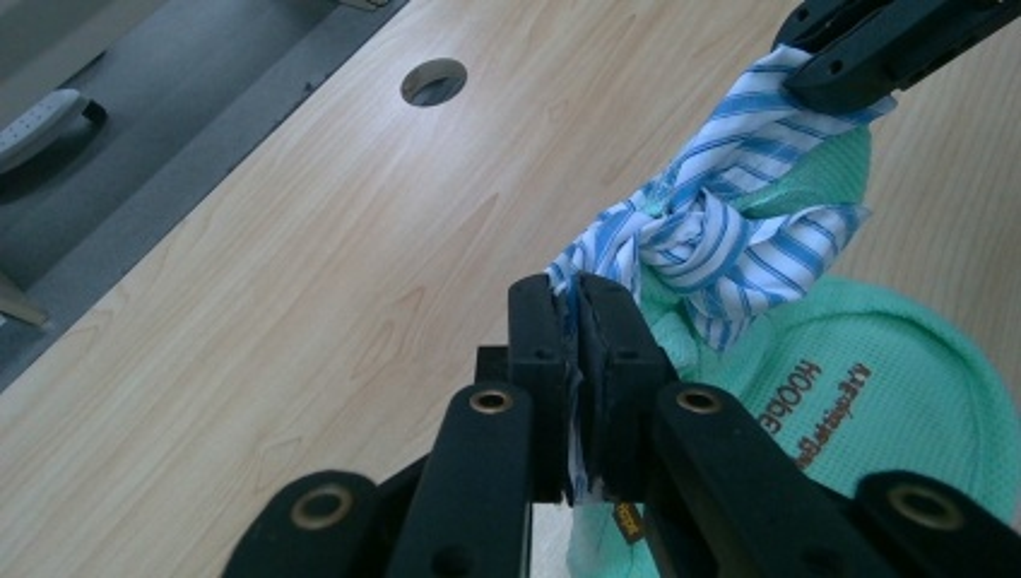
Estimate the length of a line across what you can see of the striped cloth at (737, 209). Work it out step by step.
Real size ~ 4.3 cm
Edges: (681, 152), (810, 283)
Size in the image = sqrt((810 - 681)**2 + (283 - 152)**2) = 184 px
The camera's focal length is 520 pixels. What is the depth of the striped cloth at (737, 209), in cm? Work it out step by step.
Depth = focal length * real size / size in the image = 520 * 4.3 / 184 = 12.2 cm
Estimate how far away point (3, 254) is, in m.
1.22
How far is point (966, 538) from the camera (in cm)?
5.1
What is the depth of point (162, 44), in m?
1.51
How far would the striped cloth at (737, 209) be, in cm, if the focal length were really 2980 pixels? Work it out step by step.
Depth = focal length * real size / size in the image = 2980 * 4.3 / 184 = 69.6 cm
